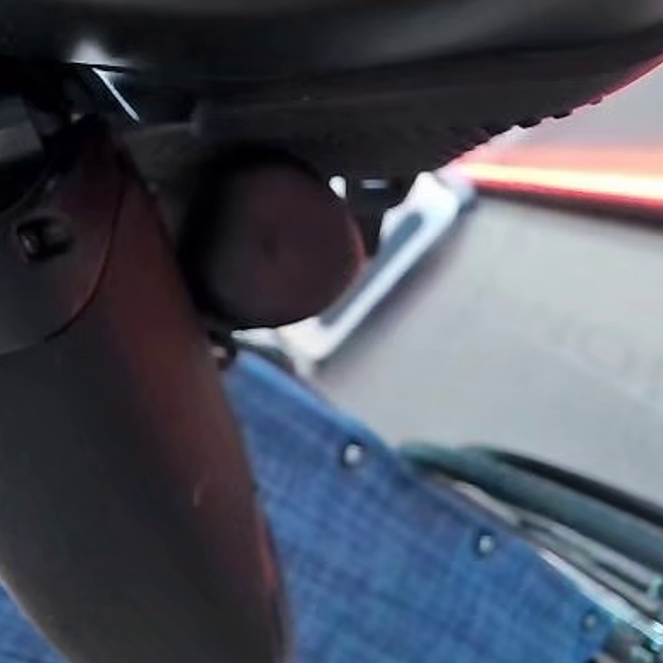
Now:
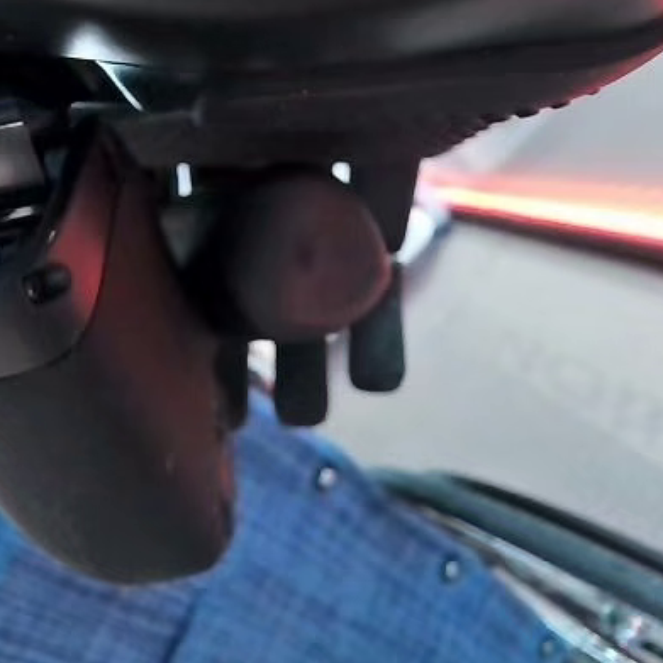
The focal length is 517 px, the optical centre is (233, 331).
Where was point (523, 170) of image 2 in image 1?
[546, 140]
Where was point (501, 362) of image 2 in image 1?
[530, 337]
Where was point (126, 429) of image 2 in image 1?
on the gripper
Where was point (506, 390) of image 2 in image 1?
[535, 366]
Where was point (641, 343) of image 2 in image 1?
out of view
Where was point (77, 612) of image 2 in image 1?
hidden
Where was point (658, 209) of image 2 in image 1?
out of view
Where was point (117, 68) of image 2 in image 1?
on the gripper
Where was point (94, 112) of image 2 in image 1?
on the gripper
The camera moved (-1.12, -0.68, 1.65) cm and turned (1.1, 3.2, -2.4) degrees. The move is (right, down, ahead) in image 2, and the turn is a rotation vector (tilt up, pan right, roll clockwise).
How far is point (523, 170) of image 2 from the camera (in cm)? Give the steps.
Same point in image 1: (546, 140)
Lens distortion: small
With the camera's turn undone = (546, 140) rotated by (-1.1, -3.2, 2.4) degrees = (513, 169)
Disparity in x = 513 - 523 = -10 px
Pixels from centre = 513 - 233 = 280 px
Depth = (focal length · move right - pixels from centre · move ahead) / disparity = (517 · (-1.12) - 280 · 1.65) / (-10) = (-579.04 - 462) / (-10) = -1041.04 / (-10) = 104.1 cm
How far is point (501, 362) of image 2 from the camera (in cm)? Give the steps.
Same point in image 1: (530, 337)
Lens distortion: small
With the camera's turn undone = (530, 337) rotated by (-1.1, -3.2, 2.4) degrees = (492, 358)
Disparity in x = 492 - 501 = -9 px, too small to triangulate
Depth by eye ≈ 107.2 cm
